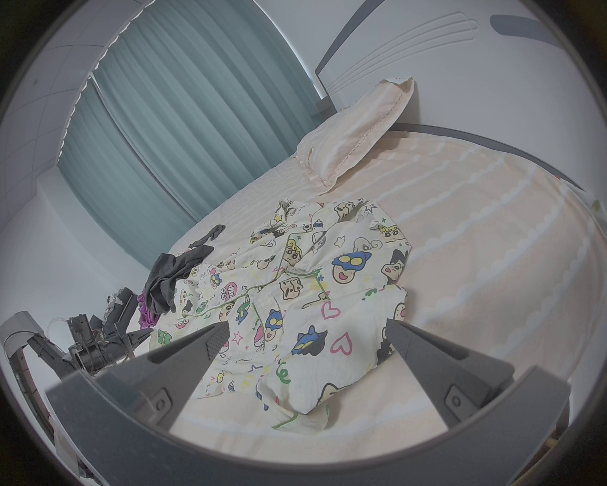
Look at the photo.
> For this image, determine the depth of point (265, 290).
26.2 cm
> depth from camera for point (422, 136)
35.2 cm
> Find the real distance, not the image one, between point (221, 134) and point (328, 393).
172.8 cm
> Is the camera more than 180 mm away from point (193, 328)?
yes
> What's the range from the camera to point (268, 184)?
82.5 cm
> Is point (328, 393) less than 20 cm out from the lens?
yes
